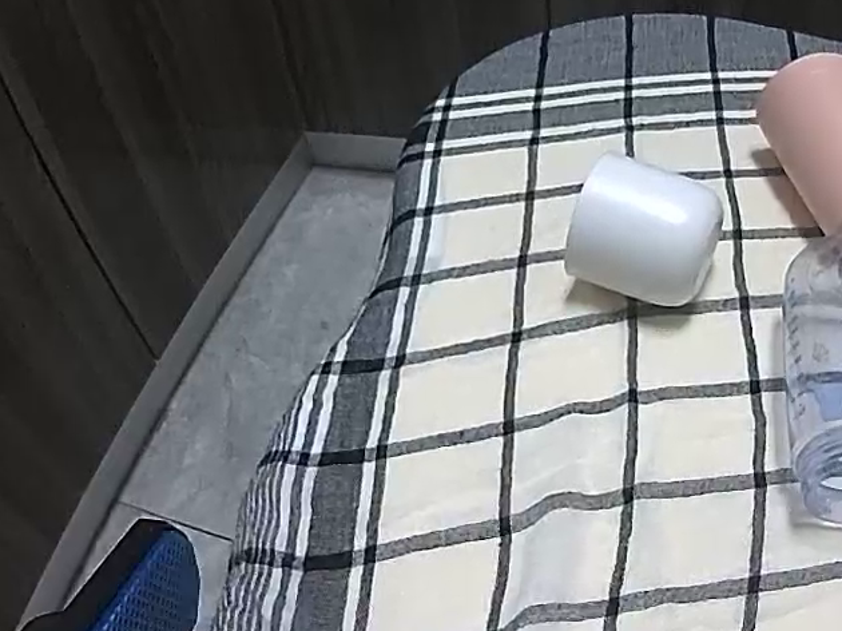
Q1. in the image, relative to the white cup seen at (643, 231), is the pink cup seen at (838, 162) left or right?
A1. right

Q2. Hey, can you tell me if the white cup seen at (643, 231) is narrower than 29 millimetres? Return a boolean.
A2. False

